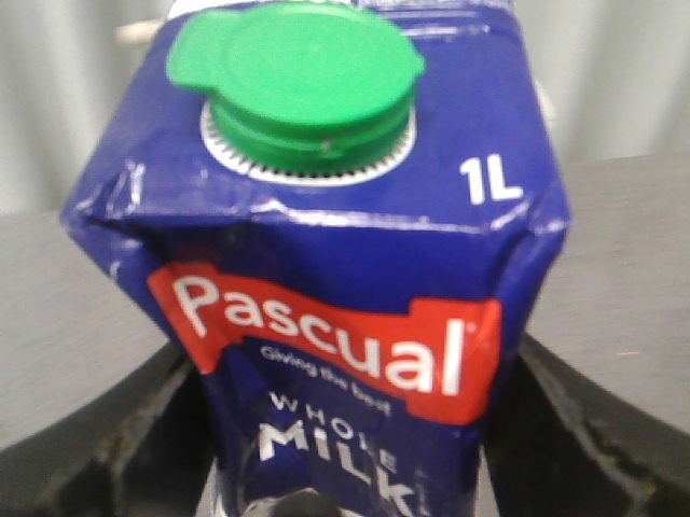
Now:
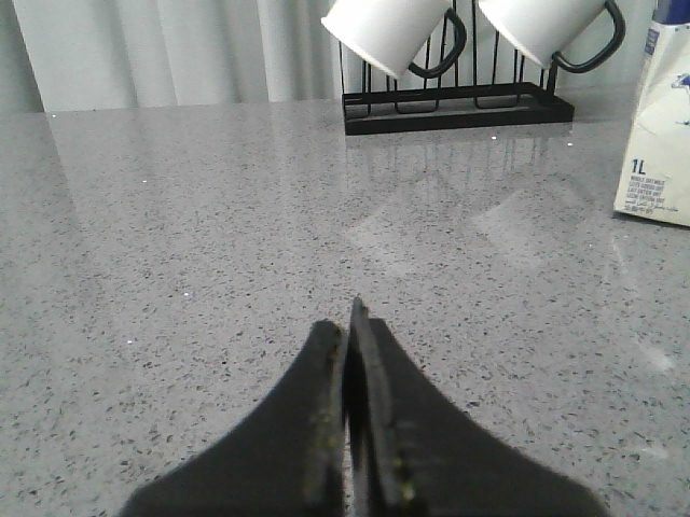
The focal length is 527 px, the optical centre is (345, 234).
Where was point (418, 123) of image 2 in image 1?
hidden
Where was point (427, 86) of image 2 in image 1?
hidden
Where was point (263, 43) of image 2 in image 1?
[69, 133]
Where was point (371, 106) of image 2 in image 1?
hidden
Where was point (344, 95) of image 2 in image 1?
hidden
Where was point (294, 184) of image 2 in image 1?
hidden
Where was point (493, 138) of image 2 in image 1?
hidden
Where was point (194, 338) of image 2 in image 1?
out of view
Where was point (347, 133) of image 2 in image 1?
hidden
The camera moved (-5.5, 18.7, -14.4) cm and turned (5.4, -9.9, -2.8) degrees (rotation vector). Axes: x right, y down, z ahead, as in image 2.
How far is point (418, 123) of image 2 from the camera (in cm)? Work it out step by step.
Same point in image 1: hidden, so can't triangulate
Depth by eye ≈ 53.0 cm
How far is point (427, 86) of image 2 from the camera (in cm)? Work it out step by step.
Same point in image 1: hidden, so can't triangulate
Depth by eye ≈ 65.8 cm
